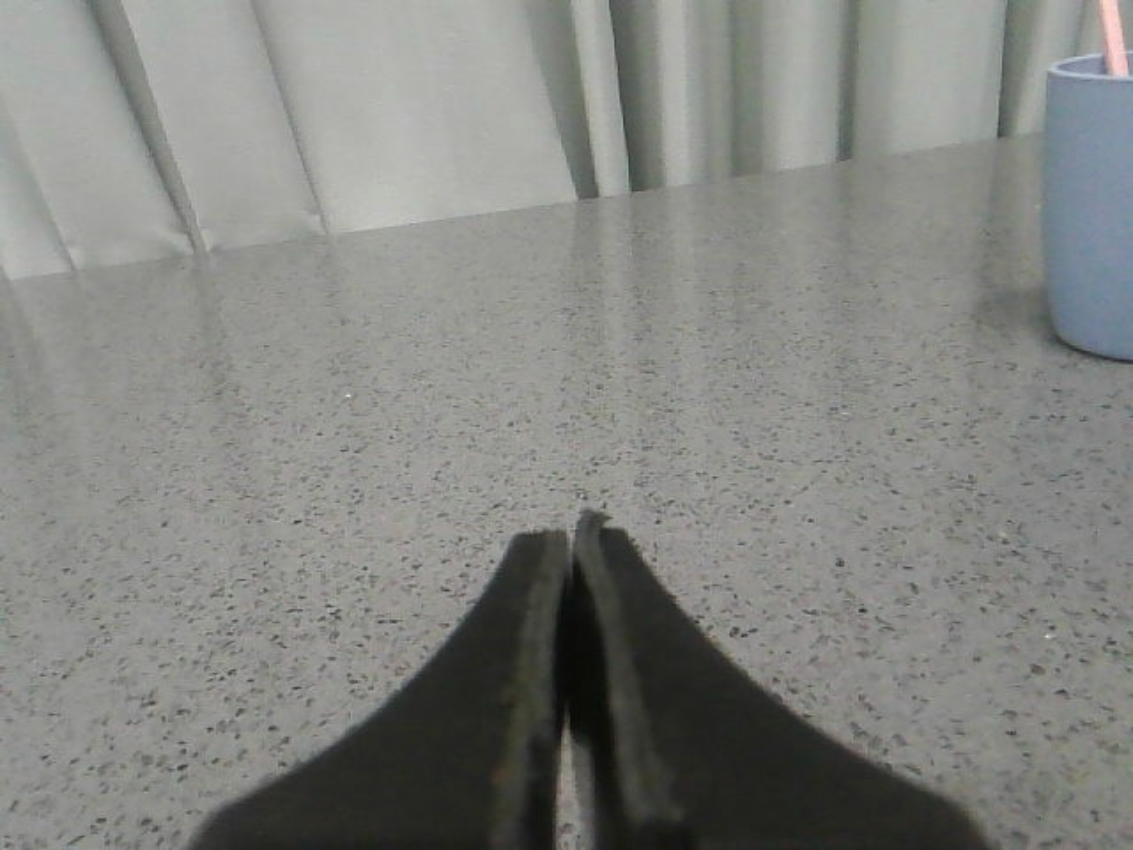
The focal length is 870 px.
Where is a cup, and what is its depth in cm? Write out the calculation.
Pixel: (1093, 202)
Endpoints: (1087, 57), (1087, 349)
Size in pixels = 349 - 57 = 292 px
True size: about 11.1 cm
Distance = focal length * true size / size in pixels = 870 * 11.1 / 292 = 33.1 cm
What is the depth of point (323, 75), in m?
0.614
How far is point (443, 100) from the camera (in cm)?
62.5
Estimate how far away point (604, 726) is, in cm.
8.0
